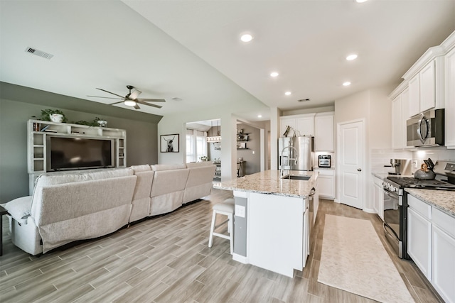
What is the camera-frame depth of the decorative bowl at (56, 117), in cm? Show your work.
Edges: (49, 116), (63, 118)
Actual span across the view ≈ 38.7 cm
Span in the image = √((63 − 49)² + (118 − 116)²) = 14 px
Focal length ≈ 180 px
Distance from the camera = focal length × actual span / span in the image = 180 × 38.7 / 14 = 497.6 cm
